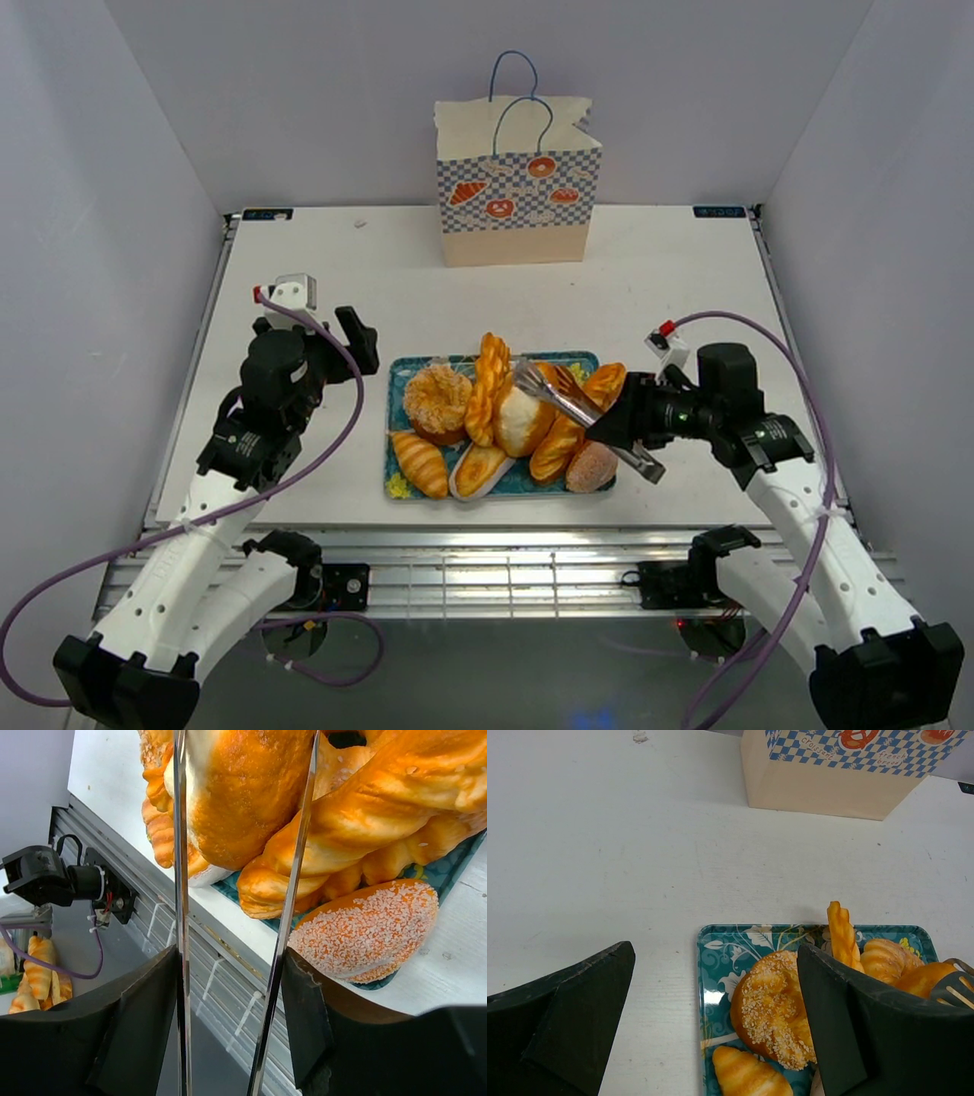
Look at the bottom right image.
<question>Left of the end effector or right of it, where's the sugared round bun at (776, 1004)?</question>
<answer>right</answer>
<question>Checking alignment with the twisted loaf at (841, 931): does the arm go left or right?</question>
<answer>right</answer>
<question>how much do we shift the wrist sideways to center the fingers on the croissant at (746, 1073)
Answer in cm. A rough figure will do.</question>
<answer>right 3</answer>
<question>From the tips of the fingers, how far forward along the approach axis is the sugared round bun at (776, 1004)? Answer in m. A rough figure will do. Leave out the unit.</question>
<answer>0.05</answer>
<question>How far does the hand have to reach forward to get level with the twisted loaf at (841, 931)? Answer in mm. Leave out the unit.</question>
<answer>140</answer>
